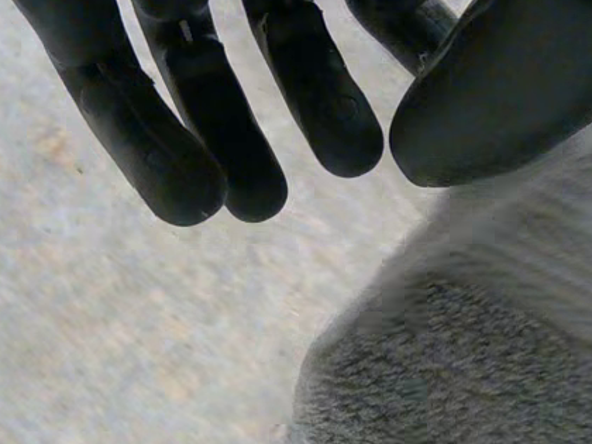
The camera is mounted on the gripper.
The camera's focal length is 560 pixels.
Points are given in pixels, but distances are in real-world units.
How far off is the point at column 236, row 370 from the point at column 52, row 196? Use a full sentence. The straight-line distance between the point at column 52, row 196 and the point at column 236, row 370 is 252 mm.
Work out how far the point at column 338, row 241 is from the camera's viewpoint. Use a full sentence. The range from the camera to the point at column 338, row 241 is 610 mm.
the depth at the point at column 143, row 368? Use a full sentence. The camera sees the point at column 143, row 368 at a depth of 566 mm.
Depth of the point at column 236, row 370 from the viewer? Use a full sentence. From the lens, the point at column 236, row 370 is about 583 mm away.
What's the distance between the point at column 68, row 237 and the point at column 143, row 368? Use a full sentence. The segment joining the point at column 68, row 237 and the point at column 143, row 368 has a length of 150 mm.
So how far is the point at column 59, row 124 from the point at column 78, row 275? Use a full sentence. The distance from the point at column 59, row 124 to the point at column 78, row 275 is 150 mm.
